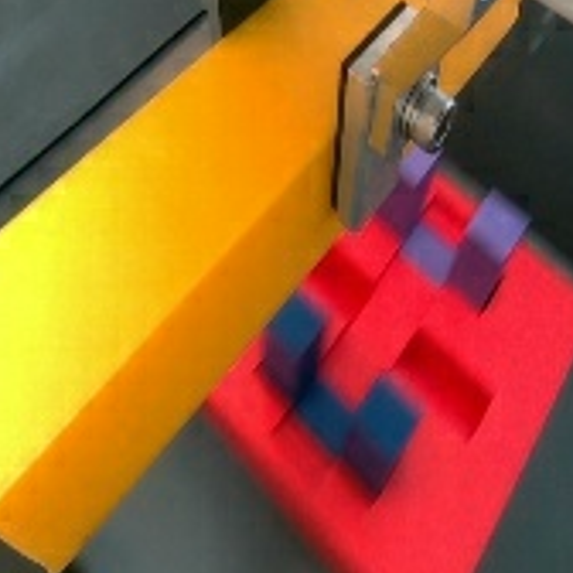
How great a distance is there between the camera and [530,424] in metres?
0.365

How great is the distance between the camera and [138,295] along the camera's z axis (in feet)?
0.375

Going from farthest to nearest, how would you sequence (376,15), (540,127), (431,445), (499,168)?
1. (499,168)
2. (540,127)
3. (431,445)
4. (376,15)

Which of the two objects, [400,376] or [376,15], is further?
[400,376]

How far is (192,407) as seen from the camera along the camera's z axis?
0.144m

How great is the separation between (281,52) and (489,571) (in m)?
0.339

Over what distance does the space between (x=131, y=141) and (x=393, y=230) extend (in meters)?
0.310

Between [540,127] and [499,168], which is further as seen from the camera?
[499,168]

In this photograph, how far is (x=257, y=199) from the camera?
127 millimetres

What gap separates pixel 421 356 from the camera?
41.4 centimetres

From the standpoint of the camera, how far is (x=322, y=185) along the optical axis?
143 mm

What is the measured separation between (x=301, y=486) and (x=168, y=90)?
25.0 centimetres

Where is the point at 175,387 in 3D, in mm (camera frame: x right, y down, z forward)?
(-27, 18, 131)

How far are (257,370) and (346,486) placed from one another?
8.3cm

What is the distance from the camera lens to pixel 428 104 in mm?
115

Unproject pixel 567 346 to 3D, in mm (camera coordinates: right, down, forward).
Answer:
(203, 32, 388)

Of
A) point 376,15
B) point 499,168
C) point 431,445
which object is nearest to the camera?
point 376,15

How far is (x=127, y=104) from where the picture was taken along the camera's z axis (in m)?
0.537

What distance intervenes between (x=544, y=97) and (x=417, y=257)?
13.8 cm

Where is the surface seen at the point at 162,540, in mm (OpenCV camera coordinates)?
(-89, 135, 382)

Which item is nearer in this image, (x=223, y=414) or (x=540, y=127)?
(x=223, y=414)

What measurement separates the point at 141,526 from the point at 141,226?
30.7 cm

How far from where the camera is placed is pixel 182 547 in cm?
38.1
